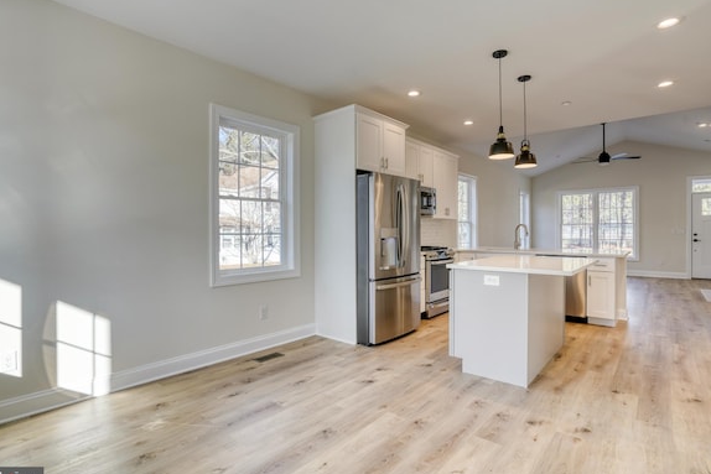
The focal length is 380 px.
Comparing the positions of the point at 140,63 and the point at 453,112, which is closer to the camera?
the point at 140,63

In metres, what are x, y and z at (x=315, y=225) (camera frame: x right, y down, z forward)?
(-0.45, -0.13, 4.22)

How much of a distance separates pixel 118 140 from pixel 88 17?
843 millimetres

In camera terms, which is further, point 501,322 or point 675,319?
point 675,319

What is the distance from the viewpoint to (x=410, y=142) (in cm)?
508

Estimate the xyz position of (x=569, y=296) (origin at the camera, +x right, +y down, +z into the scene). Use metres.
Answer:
(2.74, 0.76, 4.87)

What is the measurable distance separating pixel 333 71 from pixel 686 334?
4.72 m

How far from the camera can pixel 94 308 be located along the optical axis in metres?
2.66

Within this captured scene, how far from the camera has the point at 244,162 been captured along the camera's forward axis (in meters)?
3.64

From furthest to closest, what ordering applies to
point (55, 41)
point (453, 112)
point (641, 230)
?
point (641, 230)
point (453, 112)
point (55, 41)

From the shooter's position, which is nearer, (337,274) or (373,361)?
(373,361)

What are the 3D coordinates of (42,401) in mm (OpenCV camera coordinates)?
(-2018, 1061, 2453)

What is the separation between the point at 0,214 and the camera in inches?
89.8

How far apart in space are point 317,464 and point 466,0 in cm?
291

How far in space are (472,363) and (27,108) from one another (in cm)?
359

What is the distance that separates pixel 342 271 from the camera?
4.01 metres

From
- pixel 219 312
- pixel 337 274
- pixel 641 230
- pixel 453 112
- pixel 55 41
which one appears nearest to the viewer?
pixel 55 41

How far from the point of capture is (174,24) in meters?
2.75

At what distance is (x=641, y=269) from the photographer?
30.3ft

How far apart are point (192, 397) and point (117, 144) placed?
1899mm

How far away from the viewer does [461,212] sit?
7250 mm

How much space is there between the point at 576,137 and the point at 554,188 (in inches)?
109

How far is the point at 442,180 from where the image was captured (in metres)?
5.83
